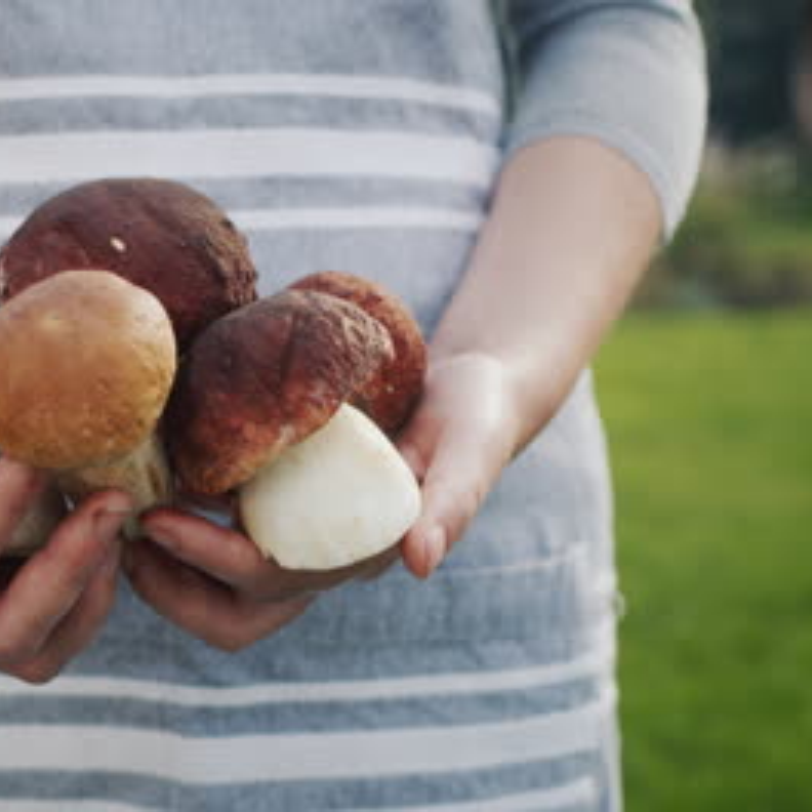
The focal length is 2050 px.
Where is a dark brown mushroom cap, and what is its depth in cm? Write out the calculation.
Location: (136, 247)
Opposite edges: (13, 235), (250, 262)
Apparent span = √((250 - 13)² + (262 - 235)²) = 239 px
Real span ≈ 8.5 cm
Depth = focal length × real span / apparent span = 2050 × 8.5 / 239 = 72.9 cm
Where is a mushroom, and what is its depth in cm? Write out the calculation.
Location: (293, 429)
Opposite edges: (241, 312), (352, 561)
Apparent span = √((352 - 241)² + (561 - 312)²) = 273 px
Real span ≈ 9.5 cm
Depth = focal length × real span / apparent span = 2050 × 9.5 / 273 = 71.3 cm
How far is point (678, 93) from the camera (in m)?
0.888
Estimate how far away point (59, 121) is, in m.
0.816
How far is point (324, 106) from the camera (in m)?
0.833
